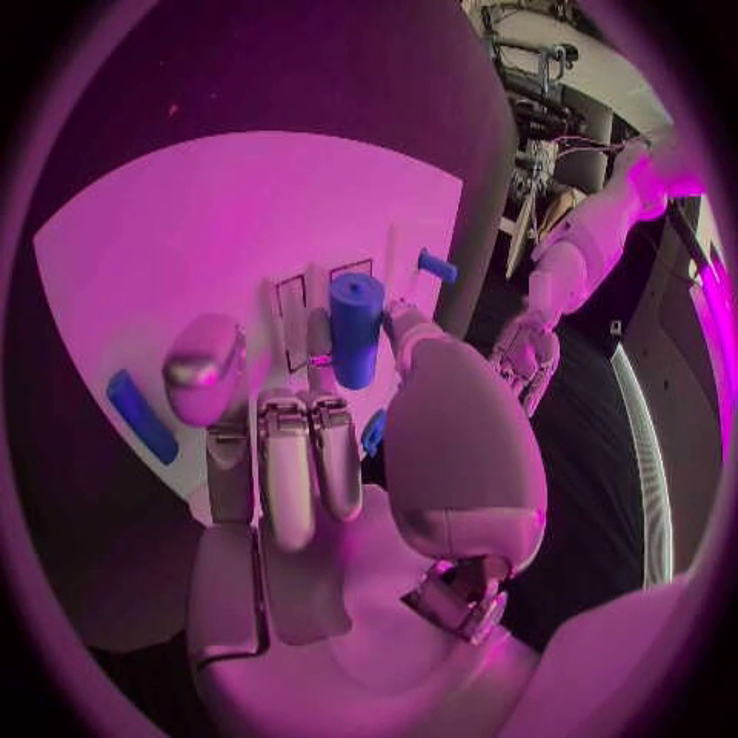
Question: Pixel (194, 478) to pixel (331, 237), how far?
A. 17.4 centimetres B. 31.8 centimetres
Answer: A. 17.4 centimetres

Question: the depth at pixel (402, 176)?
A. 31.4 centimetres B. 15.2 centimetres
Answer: B. 15.2 centimetres

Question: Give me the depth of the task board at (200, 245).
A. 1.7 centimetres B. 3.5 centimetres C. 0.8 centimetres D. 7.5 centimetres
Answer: D. 7.5 centimetres

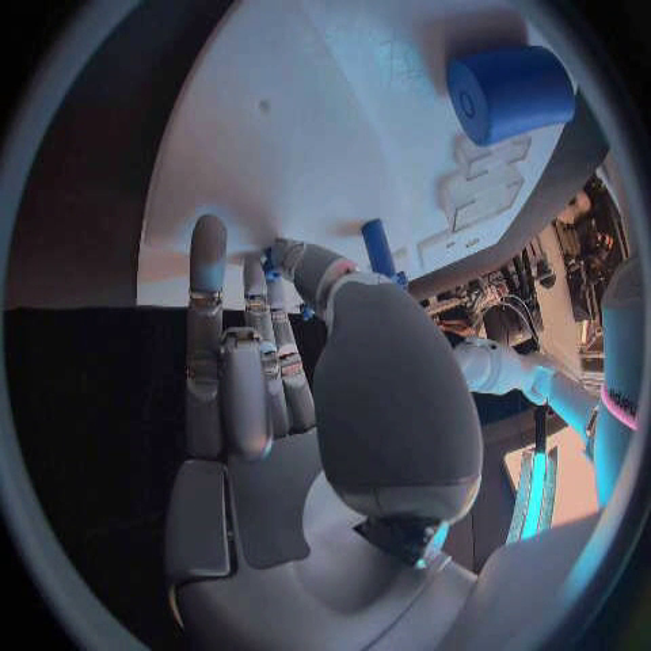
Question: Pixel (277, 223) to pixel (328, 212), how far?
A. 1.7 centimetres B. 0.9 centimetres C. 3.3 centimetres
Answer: C. 3.3 centimetres

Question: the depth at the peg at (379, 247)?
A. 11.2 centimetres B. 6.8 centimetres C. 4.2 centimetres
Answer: A. 11.2 centimetres

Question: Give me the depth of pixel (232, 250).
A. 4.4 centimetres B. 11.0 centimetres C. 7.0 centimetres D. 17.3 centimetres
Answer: B. 11.0 centimetres

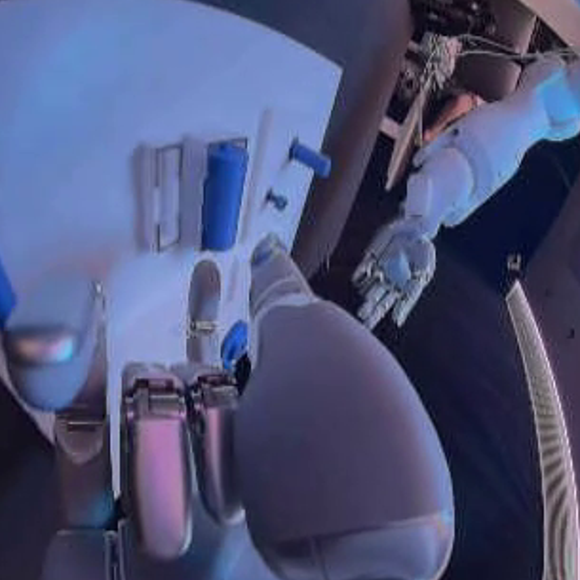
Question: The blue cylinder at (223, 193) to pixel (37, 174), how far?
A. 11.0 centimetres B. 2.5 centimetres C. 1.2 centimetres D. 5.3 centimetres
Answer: A. 11.0 centimetres

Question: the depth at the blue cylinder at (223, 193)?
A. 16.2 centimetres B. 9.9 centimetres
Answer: A. 16.2 centimetres

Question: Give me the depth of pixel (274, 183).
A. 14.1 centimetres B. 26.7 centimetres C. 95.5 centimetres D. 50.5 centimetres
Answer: B. 26.7 centimetres

